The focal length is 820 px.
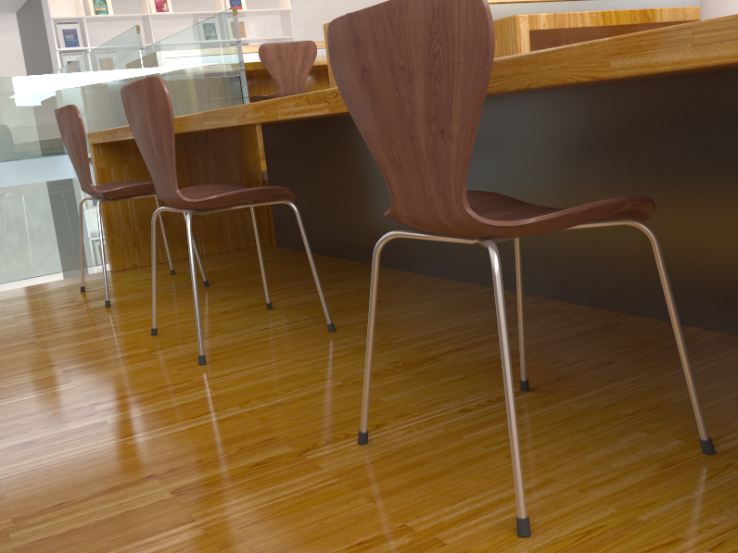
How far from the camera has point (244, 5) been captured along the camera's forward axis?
9849 millimetres

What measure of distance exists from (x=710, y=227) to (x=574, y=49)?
2.93 feet

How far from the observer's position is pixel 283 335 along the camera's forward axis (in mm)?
2179

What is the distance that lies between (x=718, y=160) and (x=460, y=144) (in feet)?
3.00

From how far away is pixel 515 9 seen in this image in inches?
123

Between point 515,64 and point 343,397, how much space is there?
30.6 inches

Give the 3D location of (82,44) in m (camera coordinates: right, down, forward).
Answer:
(-3.14, -2.54, 8.96)

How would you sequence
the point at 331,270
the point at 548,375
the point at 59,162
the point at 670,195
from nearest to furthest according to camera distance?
the point at 548,375
the point at 670,195
the point at 331,270
the point at 59,162

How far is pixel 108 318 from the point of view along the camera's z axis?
264 cm

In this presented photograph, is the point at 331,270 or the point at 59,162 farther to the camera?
the point at 59,162

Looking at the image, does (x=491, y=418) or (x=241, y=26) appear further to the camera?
(x=241, y=26)

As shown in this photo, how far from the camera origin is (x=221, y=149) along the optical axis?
3764 millimetres

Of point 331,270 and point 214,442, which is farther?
point 331,270

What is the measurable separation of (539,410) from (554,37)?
6.15 feet

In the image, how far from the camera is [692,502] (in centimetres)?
109

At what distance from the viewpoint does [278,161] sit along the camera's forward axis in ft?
11.9

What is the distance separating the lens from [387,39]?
3.60ft

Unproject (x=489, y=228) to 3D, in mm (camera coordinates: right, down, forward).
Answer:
(159, -63, 1082)

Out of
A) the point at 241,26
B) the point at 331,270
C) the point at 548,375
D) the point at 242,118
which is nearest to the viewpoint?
the point at 548,375

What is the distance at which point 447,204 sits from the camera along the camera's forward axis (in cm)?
112

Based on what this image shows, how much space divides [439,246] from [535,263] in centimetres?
45

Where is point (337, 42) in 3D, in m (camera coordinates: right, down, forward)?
(-0.05, -0.35, 1.23)

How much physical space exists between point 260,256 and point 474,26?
1.56 m
